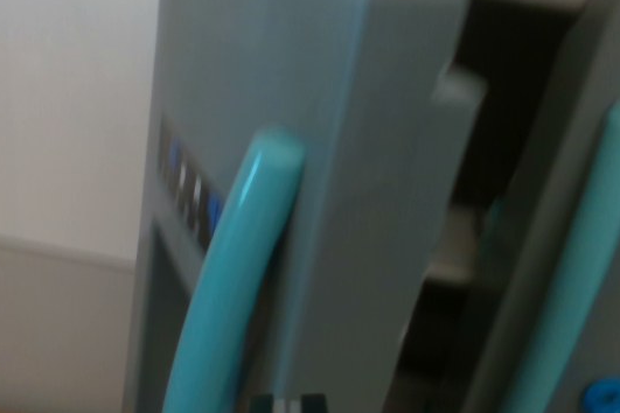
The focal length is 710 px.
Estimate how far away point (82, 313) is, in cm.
61.8
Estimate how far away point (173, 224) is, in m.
0.322
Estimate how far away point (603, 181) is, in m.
0.294
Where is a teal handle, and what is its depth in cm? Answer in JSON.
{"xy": [266, 183], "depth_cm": 20.6}
